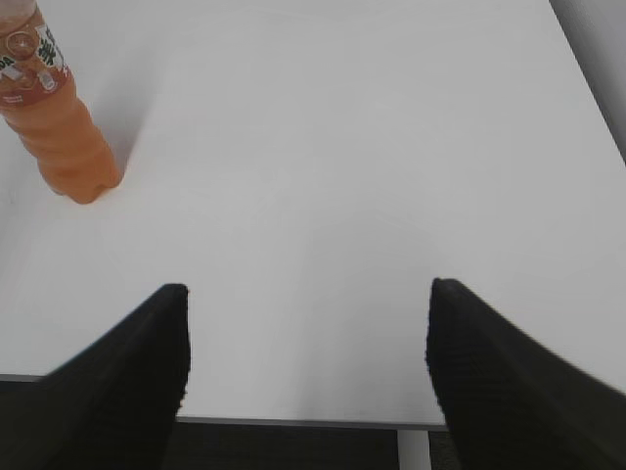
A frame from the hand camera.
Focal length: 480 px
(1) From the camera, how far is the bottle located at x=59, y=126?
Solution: It's roughly 371 mm from the lens.
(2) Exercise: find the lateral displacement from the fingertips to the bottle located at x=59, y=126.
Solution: Close to 188 mm to the left.
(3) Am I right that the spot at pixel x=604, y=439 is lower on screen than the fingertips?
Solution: Yes.
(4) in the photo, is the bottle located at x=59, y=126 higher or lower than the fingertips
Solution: In the photo, the bottle located at x=59, y=126 appears higher than the fingertips.
